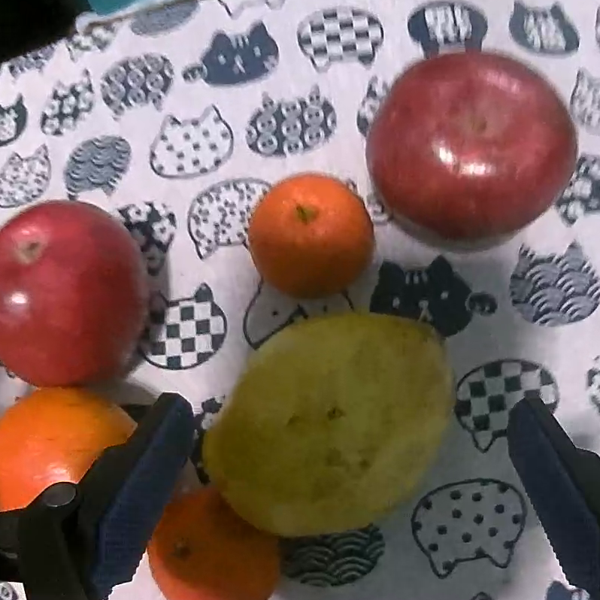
Q1. Scanning the photo bottom row first and moving up, which gets encountered later, the orange at column 312, row 227 or the yellow fruit at column 332, row 424?
A1. the orange

Q2. Which side of the frame, left or right, would you cut away to lose the yellow fruit at column 332, row 424 while keeping the red apple at column 61, row 278?
A2. right

Q3. Scanning the image right to left, which of the red apple at column 61, row 278 or the yellow fruit at column 332, row 424 would the arm reach last?
A3. the red apple

